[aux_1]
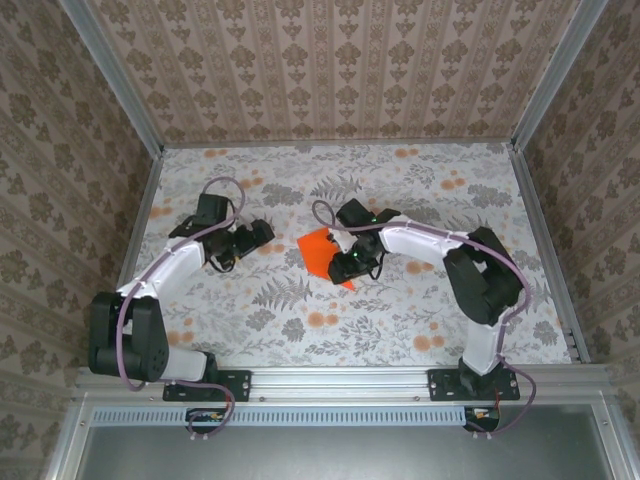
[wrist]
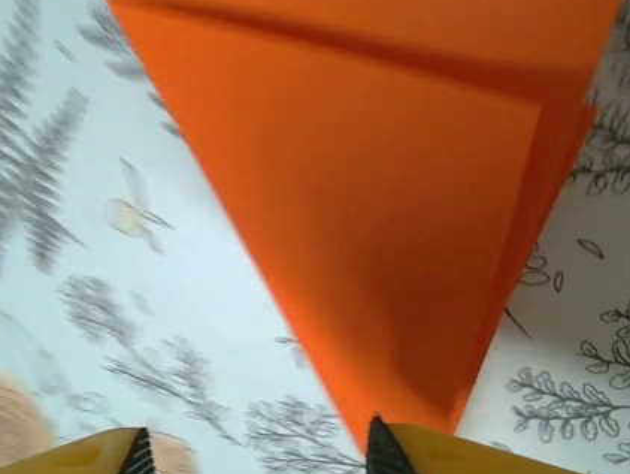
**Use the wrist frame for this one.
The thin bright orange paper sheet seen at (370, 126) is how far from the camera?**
Roughly 0.109 m from the viewpoint.

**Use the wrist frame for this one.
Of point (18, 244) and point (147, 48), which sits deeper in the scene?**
point (18, 244)

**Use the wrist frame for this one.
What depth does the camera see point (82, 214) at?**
Maybe 0.139 m.

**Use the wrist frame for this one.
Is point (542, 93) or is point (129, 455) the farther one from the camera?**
Point (542, 93) is the more distant one.

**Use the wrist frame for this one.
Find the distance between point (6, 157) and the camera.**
The depth is 0.142 m.

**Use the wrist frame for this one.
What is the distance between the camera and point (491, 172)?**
I'd say 0.105 m.

